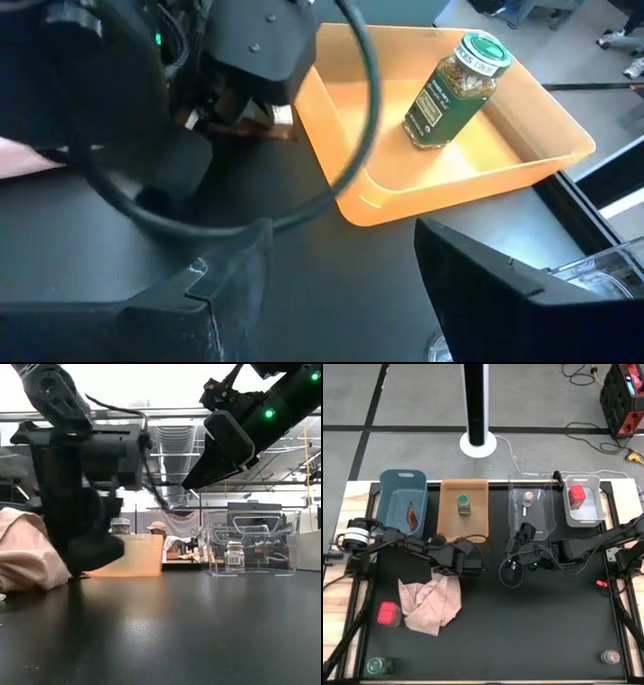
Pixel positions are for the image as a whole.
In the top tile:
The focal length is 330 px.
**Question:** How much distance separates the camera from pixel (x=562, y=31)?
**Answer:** 3.034 meters.

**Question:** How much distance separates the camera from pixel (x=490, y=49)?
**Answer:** 0.267 meters.

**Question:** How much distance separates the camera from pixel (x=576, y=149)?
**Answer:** 0.315 meters.

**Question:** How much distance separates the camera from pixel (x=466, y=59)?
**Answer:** 0.264 meters.

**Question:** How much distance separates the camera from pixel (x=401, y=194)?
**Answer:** 0.216 meters.

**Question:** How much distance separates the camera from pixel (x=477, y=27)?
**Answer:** 2.630 meters.

